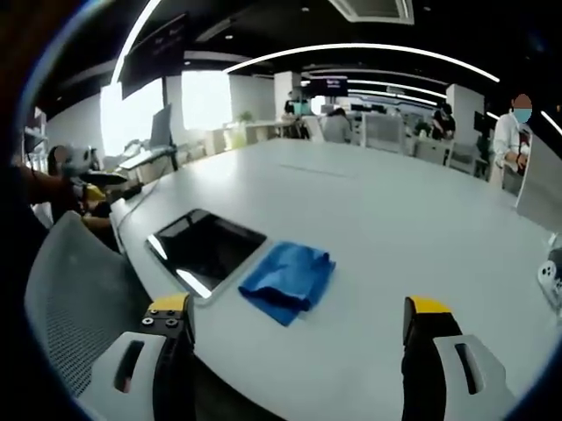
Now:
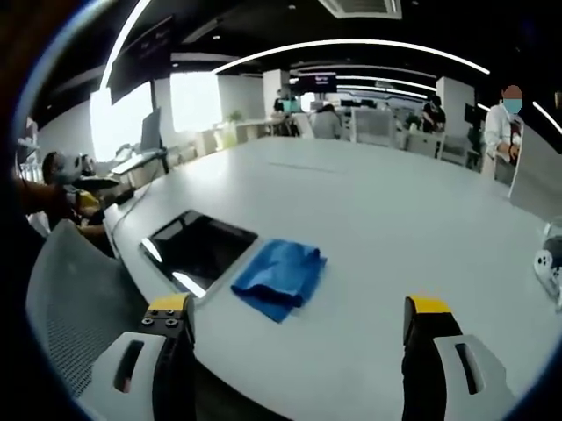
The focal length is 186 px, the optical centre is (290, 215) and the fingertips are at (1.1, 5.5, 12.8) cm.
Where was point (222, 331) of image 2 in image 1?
[227, 332]
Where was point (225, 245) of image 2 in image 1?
[229, 244]
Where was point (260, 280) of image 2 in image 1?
[268, 282]
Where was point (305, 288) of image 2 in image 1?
[313, 293]
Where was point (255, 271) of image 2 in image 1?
[264, 273]
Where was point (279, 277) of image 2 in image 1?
[288, 280]
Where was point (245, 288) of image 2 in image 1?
[253, 290]
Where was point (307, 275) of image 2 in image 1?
[316, 279]
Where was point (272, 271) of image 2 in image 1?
[281, 274]
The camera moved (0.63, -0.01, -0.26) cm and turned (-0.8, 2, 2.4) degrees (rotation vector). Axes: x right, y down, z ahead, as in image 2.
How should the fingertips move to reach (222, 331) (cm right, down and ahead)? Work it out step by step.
Match in image 1: (227, 332)
Lens distortion: too large to triangulate
Estimated depth ≈ 17.1 cm
Right of the camera ≈ -7.8 cm
Down from the camera ≈ 13.2 cm
From the fingertips = (right, down, depth) - fingertips = (-7.8, 13.2, 17.1) - (1.1, 5.5, 12.8) = (-8.9, 7.7, 4.3) cm
Is that point where the fingertips would close? no
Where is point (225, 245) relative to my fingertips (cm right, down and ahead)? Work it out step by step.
Match in image 1: (229, 244)
Lens distortion: small
Corrected for the turn = (229, 244) rotated by (0.8, -2, -2.4) degrees = (223, 244)
Shift in x = 223 - 225 = -2 px, too small to triangulate
Estimated depth ≈ 29.4 cm
Right of the camera ≈ -11.0 cm
Down from the camera ≈ 5.0 cm
From the fingertips = (right, down, depth) - fingertips = (-11.0, 5.0, 29.4) - (1.1, 5.5, 12.8) = (-12.1, -0.5, 16.6) cm
Is that point where the fingertips would close? no
